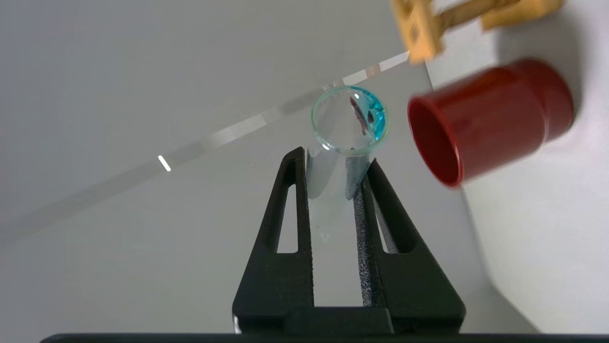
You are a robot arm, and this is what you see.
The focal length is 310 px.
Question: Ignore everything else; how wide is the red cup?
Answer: 2.8 inches

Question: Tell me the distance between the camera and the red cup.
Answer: 8.4 inches

